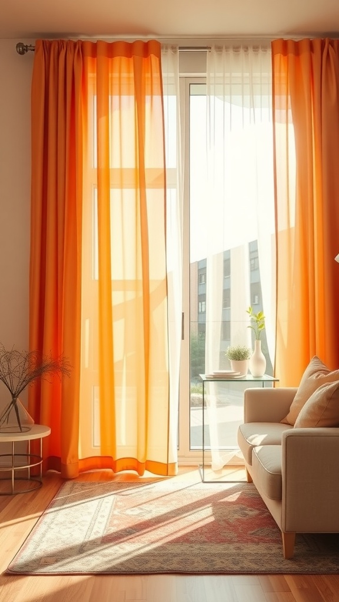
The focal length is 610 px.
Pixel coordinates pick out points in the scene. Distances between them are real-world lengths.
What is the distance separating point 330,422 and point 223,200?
202cm

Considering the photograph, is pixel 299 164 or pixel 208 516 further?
pixel 299 164

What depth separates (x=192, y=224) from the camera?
456cm

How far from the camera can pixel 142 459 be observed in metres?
4.21

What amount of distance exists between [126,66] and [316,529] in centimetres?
329

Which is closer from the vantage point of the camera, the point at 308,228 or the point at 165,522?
the point at 165,522

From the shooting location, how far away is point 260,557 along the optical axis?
9.06ft

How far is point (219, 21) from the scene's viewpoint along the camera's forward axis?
4.18 meters

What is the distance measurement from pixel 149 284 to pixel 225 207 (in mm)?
787

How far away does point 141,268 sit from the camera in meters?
4.28

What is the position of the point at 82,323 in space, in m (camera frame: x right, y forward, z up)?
(-0.61, 4.29, -0.16)

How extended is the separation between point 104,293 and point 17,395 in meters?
0.92

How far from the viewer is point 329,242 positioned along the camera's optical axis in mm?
4199

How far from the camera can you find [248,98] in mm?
4402

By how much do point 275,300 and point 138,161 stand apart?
1.38m

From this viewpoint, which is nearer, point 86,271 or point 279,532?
point 279,532

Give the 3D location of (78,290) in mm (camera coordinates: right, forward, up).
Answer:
(-631, 4207, 71)

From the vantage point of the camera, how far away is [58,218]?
4.20 meters

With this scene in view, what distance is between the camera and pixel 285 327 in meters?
4.25

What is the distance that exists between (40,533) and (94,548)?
356mm

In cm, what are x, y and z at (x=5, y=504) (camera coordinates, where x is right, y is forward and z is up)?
(-98, 360, -121)
